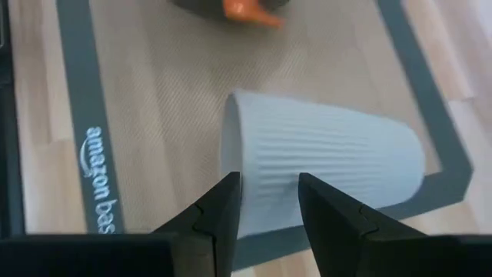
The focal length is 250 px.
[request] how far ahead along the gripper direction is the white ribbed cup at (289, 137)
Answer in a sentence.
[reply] Depth-wise, along the approach, the white ribbed cup lies in front of the fingers by 0.7 in.
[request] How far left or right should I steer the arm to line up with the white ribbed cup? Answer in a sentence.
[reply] The sideways correction needed to align the end effector with the white ribbed cup is 0.4 in right.
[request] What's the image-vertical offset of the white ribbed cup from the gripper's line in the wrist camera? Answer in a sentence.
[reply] On the wrist cam picture, the white ribbed cup is away from where the fingers aim, vertically, by 0.6 in up.
